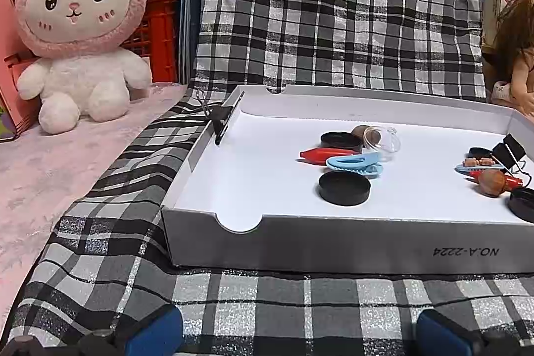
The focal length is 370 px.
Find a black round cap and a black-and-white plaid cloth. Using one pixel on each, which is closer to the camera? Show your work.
Black round cap: at (341, 188), depth ≈ 23.1 cm
Black-and-white plaid cloth: at (349, 2), depth ≈ 41.8 cm
Compare the depths: 23.1 < 41.8
Closer: black round cap
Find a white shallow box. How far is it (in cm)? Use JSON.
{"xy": [242, 204], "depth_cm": 22.1}
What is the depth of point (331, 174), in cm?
24.4
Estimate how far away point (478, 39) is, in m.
0.433
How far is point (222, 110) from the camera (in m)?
0.273
